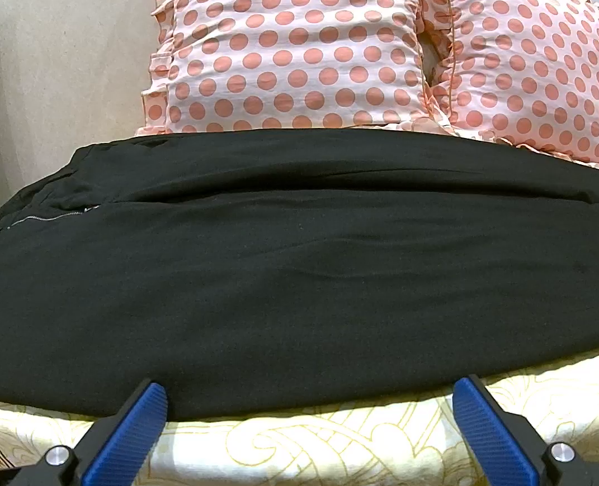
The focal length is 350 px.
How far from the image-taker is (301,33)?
1.457 feet

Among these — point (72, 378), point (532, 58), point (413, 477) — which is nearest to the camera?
point (413, 477)

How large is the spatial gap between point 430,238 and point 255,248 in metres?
0.102

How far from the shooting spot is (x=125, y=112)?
60.3cm

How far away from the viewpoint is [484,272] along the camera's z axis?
0.528ft

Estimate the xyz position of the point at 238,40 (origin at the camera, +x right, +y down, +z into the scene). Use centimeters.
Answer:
(-9.2, -30.9, 45.0)

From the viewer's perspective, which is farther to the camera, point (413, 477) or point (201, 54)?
point (201, 54)

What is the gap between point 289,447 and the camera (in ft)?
0.295

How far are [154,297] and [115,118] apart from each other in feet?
2.053

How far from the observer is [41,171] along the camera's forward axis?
64.6cm

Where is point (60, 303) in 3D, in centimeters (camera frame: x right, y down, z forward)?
(-12.6, 2.7, 14.7)

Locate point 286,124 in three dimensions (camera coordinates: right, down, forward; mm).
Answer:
(-19, -175, 485)

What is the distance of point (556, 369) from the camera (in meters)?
0.106

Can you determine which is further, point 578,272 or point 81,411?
point 578,272

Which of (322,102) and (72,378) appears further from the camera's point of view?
(322,102)

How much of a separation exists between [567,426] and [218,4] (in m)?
0.612

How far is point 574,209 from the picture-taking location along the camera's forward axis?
24.5 centimetres

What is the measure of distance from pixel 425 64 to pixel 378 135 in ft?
1.078

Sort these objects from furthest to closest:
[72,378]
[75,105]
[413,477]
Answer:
[75,105], [72,378], [413,477]

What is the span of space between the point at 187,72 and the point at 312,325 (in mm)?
478

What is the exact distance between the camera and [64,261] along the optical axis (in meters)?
0.187

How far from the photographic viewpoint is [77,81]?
562mm

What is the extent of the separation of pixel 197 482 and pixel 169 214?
18.5 cm
